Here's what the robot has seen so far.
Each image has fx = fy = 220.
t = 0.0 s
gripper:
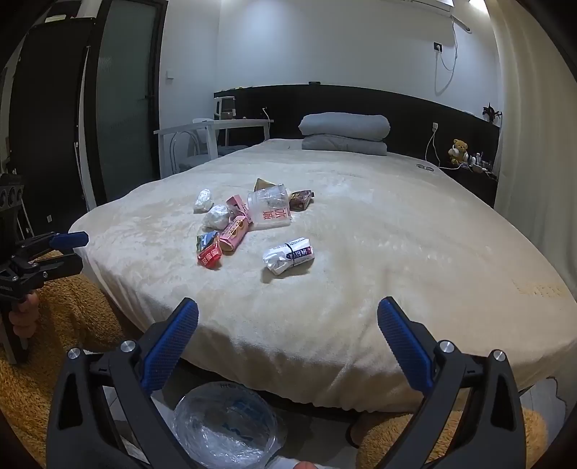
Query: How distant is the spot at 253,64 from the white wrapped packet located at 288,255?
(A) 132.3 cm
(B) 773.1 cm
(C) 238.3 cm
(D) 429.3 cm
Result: C
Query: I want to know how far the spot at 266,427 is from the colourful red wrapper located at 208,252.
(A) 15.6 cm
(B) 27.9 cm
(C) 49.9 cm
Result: C
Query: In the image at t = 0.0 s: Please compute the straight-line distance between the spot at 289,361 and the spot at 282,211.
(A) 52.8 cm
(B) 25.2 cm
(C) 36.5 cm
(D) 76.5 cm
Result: B
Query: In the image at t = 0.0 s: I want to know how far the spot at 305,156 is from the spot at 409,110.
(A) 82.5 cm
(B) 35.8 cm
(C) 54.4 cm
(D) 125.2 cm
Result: D
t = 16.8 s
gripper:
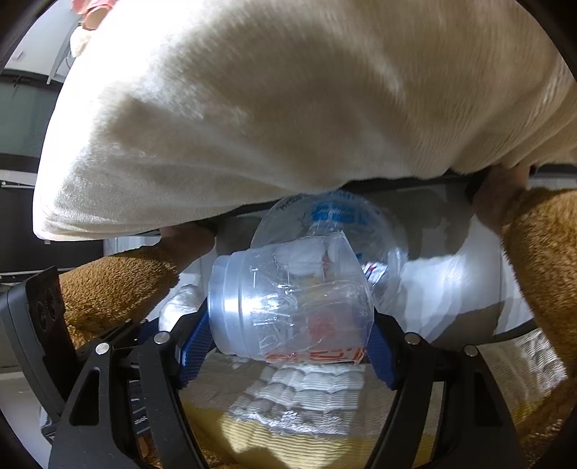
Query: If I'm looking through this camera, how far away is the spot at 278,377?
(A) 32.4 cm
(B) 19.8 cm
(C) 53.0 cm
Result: A
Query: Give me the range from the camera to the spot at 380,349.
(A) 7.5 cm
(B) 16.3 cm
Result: A
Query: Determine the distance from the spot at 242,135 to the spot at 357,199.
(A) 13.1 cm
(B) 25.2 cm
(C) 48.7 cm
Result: B
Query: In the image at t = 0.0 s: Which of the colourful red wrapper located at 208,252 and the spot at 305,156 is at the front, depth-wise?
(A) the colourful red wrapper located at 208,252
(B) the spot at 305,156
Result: A
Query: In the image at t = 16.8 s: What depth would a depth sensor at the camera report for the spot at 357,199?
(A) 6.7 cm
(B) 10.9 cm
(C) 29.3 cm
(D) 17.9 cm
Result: C
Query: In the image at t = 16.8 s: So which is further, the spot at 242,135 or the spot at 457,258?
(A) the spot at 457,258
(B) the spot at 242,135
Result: A
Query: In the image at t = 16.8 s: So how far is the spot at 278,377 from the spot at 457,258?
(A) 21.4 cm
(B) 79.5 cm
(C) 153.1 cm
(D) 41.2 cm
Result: D
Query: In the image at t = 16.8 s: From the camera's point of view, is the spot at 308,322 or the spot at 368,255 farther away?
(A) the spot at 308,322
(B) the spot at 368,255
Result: B
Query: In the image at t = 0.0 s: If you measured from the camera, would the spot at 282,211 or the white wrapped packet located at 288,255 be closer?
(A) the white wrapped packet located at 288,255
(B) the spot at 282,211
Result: A
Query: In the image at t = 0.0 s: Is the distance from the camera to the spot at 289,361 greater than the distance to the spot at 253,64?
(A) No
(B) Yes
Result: A
